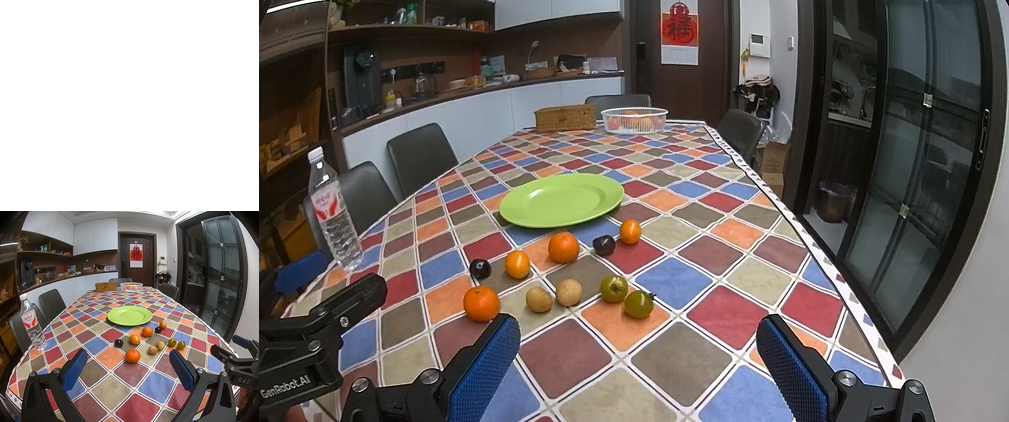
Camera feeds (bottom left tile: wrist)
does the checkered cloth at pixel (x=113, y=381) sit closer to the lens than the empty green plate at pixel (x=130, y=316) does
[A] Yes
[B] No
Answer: A
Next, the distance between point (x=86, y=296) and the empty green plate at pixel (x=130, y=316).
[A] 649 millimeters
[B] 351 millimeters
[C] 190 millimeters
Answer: A
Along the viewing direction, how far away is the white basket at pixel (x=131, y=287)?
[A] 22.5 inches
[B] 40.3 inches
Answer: B
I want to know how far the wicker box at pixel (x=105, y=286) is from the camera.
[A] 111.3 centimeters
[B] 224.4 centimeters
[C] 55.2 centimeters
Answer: A
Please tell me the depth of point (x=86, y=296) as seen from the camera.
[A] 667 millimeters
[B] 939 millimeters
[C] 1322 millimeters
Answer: B
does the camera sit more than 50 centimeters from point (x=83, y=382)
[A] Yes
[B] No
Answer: B
